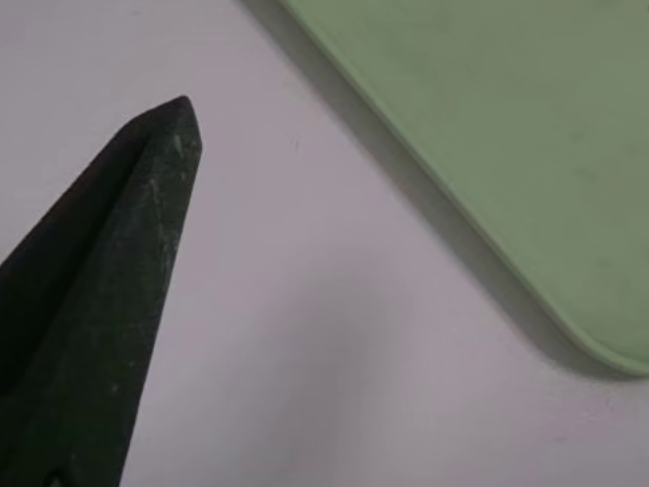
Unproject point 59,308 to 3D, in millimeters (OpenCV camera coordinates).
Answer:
(-25, 6, 89)

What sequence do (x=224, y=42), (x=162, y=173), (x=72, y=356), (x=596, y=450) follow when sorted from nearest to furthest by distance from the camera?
(x=72, y=356) → (x=162, y=173) → (x=596, y=450) → (x=224, y=42)

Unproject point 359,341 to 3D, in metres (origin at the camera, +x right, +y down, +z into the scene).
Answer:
(0.010, 0.026, 0.233)

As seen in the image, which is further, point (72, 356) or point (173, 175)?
point (173, 175)

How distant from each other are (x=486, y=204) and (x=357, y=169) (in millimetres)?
37

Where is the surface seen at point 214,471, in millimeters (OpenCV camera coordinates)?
(-26, 57, 229)

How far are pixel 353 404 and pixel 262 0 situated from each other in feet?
0.386

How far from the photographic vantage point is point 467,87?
243 mm

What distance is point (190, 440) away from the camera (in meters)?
0.231

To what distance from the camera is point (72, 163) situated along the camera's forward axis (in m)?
0.245

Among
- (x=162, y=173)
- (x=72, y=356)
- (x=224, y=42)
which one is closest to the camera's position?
(x=72, y=356)

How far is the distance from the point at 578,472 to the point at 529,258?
0.057 meters

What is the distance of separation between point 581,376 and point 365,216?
0.073 meters

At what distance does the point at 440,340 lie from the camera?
232 millimetres

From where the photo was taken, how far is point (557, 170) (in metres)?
0.237

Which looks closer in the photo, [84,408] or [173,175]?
[84,408]

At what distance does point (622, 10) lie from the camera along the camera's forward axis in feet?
0.805

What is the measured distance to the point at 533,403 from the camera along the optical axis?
0.228 metres

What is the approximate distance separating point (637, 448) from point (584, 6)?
128 millimetres

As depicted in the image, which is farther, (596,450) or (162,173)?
(596,450)

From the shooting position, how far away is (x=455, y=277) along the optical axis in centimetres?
23.5

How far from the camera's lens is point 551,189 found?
236mm

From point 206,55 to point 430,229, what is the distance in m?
0.081
